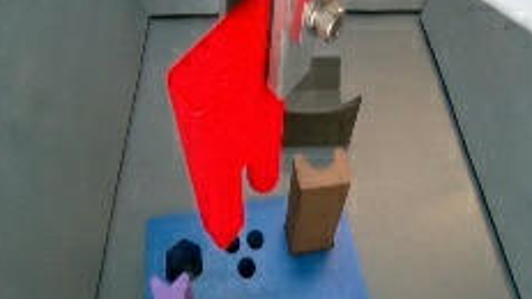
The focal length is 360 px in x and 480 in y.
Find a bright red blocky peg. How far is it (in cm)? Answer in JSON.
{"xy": [229, 120], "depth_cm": 15.1}
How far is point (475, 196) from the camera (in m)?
0.478
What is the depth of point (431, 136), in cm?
52.7
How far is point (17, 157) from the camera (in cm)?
39.8
